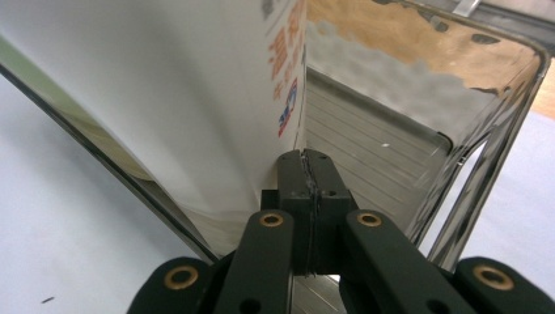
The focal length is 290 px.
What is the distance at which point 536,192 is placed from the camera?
0.167 metres

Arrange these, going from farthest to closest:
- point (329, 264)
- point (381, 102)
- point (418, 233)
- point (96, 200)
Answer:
point (381, 102) > point (96, 200) > point (418, 233) > point (329, 264)

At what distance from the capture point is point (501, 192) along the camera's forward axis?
168 mm

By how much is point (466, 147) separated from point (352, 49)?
9.0 cm

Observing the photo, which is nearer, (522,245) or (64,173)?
(522,245)

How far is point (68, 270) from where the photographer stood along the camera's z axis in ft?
0.527

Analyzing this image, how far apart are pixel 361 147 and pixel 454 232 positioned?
103 millimetres

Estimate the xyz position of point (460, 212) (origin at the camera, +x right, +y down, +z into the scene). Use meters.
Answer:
(0.061, 0.019, 0.095)

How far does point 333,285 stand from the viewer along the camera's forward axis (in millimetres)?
145

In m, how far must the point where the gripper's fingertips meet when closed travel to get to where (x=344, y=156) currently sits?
0.082

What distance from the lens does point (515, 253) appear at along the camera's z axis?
0.497 feet

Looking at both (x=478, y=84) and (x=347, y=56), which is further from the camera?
(x=347, y=56)

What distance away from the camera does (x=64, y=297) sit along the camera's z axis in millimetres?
154

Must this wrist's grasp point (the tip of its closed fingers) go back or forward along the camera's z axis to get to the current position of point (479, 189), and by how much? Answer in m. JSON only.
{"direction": "back", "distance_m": 0.020}

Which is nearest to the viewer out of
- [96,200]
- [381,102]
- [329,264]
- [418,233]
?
[329,264]

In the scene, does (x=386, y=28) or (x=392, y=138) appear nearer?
(x=386, y=28)

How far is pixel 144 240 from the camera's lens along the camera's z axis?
6.56 inches

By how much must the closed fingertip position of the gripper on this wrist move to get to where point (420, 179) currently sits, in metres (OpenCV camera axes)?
(0.080, 0.008, 0.062)

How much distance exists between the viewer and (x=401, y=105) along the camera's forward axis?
193mm

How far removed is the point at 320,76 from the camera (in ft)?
0.721

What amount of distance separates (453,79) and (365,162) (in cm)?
6.8

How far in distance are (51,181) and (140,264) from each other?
92mm

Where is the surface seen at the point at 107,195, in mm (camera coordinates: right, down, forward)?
(-109, 25, 182)

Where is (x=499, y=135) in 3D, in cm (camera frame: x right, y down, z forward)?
(8.5, -0.8, 10.7)

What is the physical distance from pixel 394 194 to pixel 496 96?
0.241 feet

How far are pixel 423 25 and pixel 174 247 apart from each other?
0.182 m

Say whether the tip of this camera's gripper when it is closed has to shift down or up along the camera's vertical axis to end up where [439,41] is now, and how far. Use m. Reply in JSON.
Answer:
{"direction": "up", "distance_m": 0.067}
